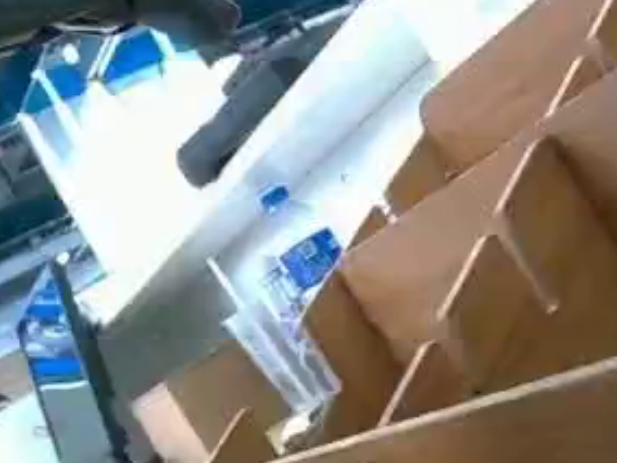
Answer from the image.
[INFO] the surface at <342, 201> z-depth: 38.7 in.
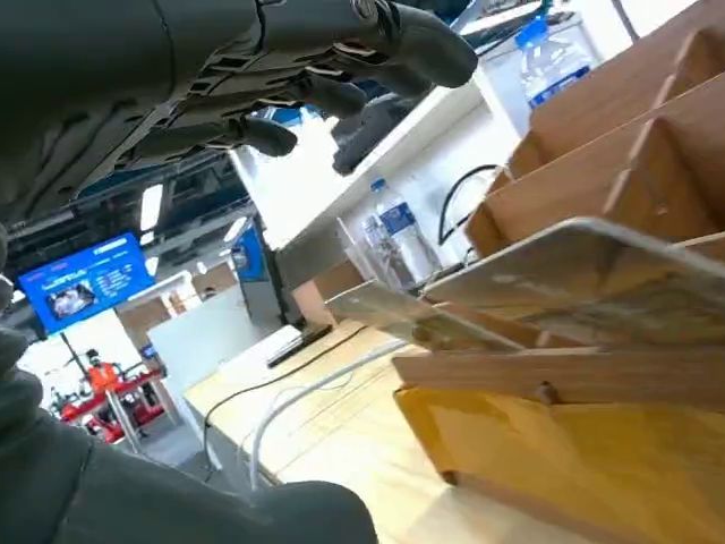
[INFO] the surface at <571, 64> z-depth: 18.2 in.
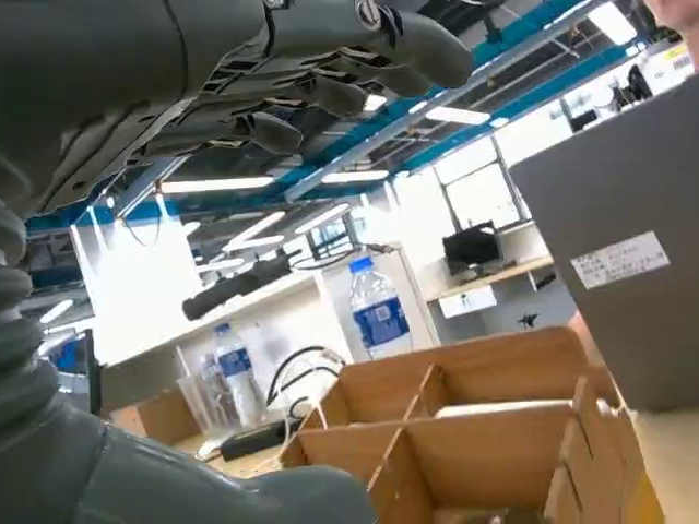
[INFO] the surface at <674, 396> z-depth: 15.0 in.
